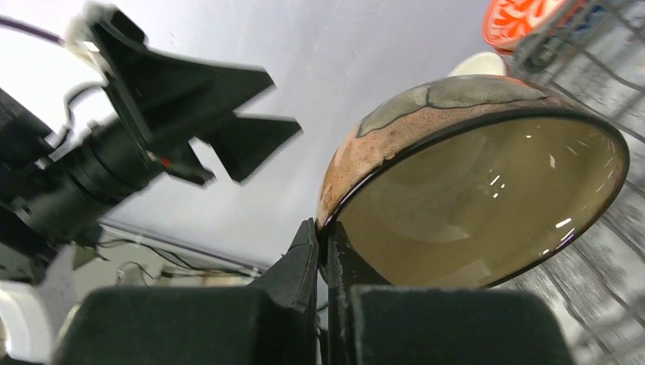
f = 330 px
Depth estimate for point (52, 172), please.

23.4 centimetres.

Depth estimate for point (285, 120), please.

28.9 centimetres.

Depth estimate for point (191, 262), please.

76.7 centimetres.

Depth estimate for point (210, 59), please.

50.7 centimetres.

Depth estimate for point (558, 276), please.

26.5 centimetres.

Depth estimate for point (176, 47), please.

49.4 centimetres.

